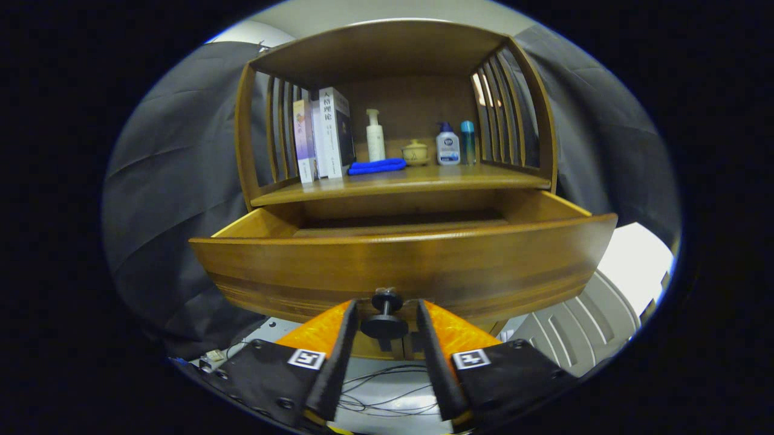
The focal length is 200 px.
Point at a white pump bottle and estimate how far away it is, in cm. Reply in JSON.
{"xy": [375, 136], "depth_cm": 45.8}
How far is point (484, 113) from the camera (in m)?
0.447
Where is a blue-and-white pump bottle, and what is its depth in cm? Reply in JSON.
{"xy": [448, 145], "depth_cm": 46.7}
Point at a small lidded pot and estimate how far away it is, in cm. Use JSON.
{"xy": [416, 152], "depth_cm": 47.9}
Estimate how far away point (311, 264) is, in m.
0.153
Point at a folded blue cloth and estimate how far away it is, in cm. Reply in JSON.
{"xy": [378, 166], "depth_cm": 43.4}
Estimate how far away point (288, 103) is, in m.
0.370
